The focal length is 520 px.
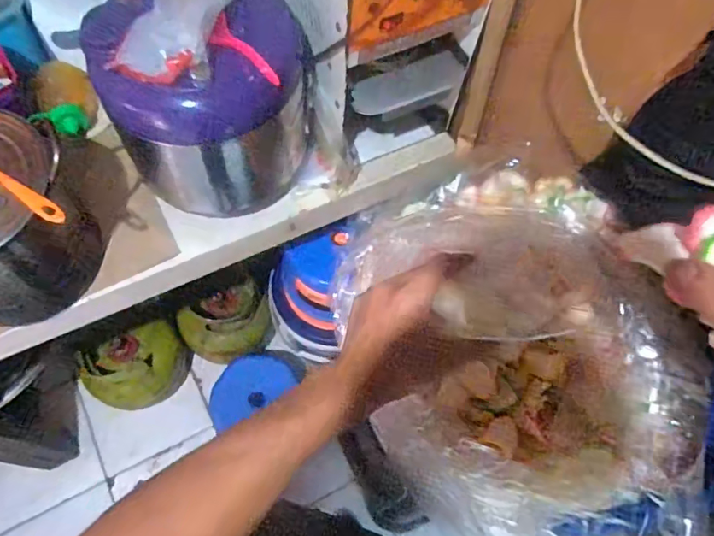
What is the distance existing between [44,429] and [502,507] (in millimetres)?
1282

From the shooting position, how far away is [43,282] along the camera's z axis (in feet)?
2.343

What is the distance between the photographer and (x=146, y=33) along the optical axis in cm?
56.9

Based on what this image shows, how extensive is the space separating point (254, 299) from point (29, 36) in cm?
74.6

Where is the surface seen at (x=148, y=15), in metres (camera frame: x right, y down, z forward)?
(-0.242, -0.290, 0.584)

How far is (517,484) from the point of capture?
1.666ft

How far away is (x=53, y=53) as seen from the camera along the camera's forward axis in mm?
838

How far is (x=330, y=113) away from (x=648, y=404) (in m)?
0.525

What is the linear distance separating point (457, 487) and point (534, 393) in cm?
16.8

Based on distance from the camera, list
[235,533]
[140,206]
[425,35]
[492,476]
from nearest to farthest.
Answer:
1. [235,533]
2. [492,476]
3. [425,35]
4. [140,206]

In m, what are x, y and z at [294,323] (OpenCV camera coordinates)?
(-0.165, 0.143, 1.324)

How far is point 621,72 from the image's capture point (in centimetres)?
59.7

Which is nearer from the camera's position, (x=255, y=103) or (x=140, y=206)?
(x=255, y=103)

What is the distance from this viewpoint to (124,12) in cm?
58.4

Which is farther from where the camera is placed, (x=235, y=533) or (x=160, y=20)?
(x=160, y=20)

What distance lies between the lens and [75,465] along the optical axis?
1334 mm

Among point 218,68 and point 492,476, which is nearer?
point 492,476

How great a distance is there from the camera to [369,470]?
19.40 inches

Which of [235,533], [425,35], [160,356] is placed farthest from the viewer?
[160,356]

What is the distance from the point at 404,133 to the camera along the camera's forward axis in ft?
2.914

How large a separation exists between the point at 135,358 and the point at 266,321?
342 millimetres

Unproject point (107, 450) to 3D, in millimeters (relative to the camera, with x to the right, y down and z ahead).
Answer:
(-659, 479, 1324)

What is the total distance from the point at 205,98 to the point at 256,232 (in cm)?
23.5
